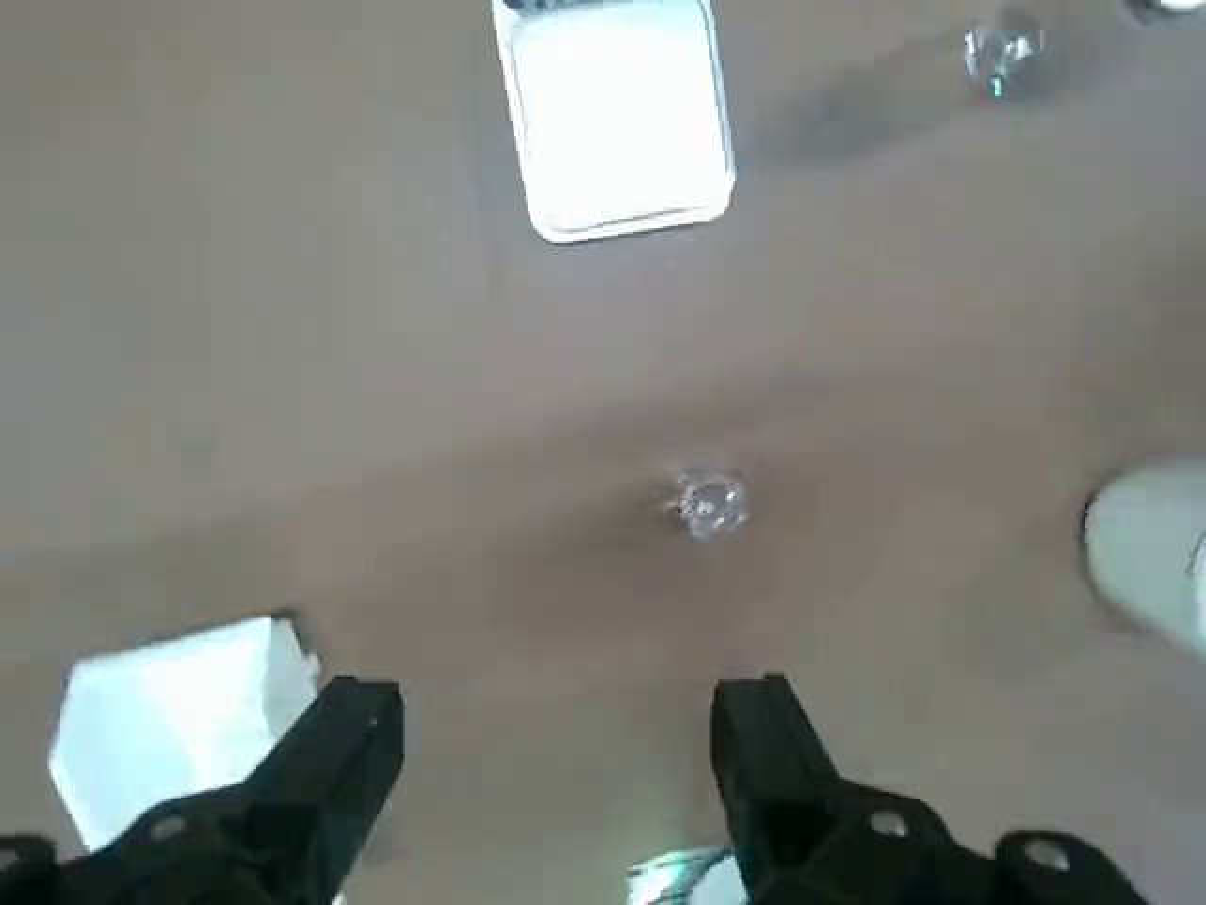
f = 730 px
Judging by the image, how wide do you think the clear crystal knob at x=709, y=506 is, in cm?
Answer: 6.1cm wide.
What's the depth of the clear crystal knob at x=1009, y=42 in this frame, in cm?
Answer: Approximately 53.6cm.
